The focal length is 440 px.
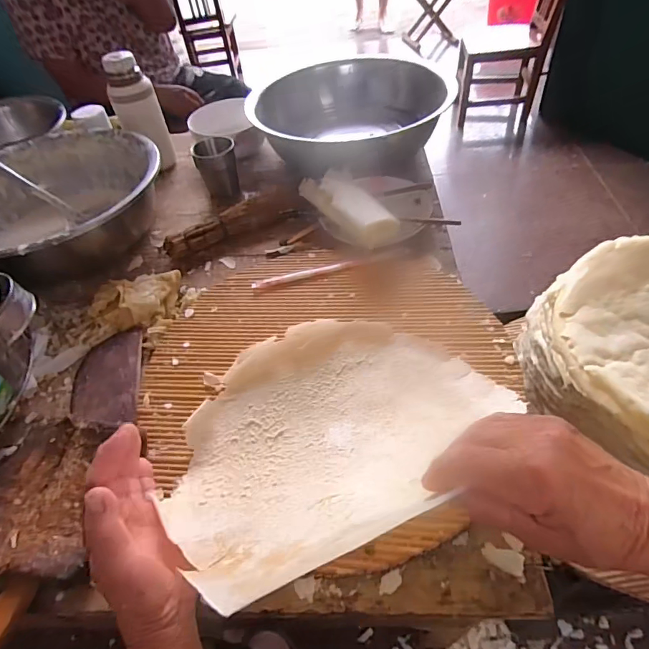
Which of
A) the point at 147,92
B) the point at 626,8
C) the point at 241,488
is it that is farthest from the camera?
the point at 626,8

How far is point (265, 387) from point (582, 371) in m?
0.337

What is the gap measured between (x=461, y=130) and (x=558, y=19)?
1.631ft

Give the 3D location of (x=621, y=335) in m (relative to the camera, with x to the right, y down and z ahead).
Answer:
(0.335, 0.013, 0.496)

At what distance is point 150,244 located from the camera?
73.5 cm

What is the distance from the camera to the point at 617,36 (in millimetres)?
1628

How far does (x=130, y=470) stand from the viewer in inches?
14.57

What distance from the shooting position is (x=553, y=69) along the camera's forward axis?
1.808m

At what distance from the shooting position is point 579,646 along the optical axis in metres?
0.684

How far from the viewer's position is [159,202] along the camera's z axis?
827 millimetres

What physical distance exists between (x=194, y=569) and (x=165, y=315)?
370 mm

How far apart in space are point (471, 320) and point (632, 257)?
8.66 inches

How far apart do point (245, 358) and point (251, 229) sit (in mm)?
276

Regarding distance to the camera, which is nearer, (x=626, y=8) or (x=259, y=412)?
(x=259, y=412)

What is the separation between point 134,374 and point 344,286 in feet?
0.960

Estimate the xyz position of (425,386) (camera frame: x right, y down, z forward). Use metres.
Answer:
(0.109, 0.067, 0.473)

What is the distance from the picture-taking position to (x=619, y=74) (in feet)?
5.510

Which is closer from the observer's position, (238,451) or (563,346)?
(238,451)

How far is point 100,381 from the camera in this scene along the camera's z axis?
53.1 centimetres

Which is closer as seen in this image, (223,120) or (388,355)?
(388,355)

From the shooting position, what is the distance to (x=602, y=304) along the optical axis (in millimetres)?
530

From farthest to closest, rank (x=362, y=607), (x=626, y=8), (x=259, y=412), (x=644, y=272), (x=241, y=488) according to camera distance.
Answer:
(x=626, y=8)
(x=644, y=272)
(x=259, y=412)
(x=241, y=488)
(x=362, y=607)

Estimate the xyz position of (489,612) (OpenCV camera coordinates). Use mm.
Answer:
(130, 227, 347)
